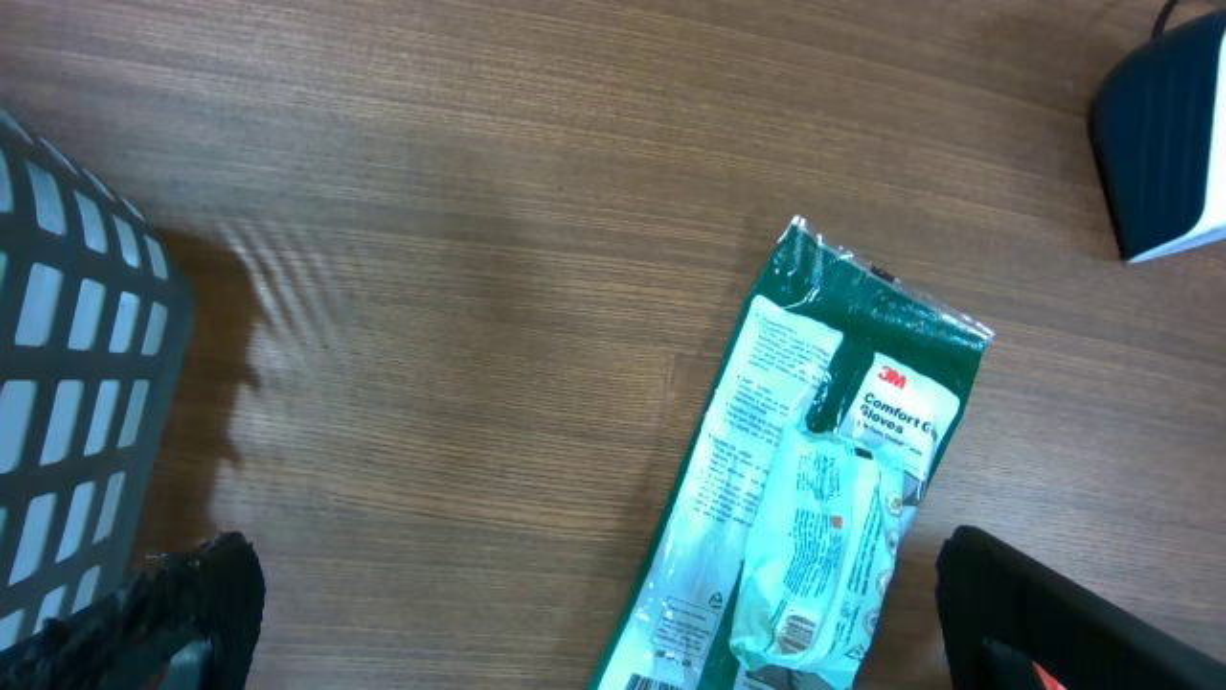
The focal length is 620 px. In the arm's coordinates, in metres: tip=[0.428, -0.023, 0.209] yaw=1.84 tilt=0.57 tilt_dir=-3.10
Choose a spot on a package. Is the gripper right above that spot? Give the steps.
Package: at (853, 355)
Where the gripper would land: (548, 457)
Offset right in the image: about 0.157 m
Offset up in the image: about 0.053 m
Image right, in the arm's axes = (cos(yaw), sin(yaw)) = (cos(1.84), sin(1.84)) = (-0.266, 0.964)
Image up, in the arm's axes = (-sin(yaw), cos(yaw)) = (-0.964, -0.266)
Move = offset right * image right + offset up * image up = 0.157 * (-0.266, 0.964) + 0.053 * (-0.964, -0.266) = (-0.093, 0.137) m
New position = tip + move = (0.428, -0.023) + (-0.093, 0.137) = (0.335, 0.114) m
Length of the move = sqrt((-0.093)^2 + 0.137^2) = 0.166 m
Lined up (within 0.02 m)? 0.166 >= 0.02, so no
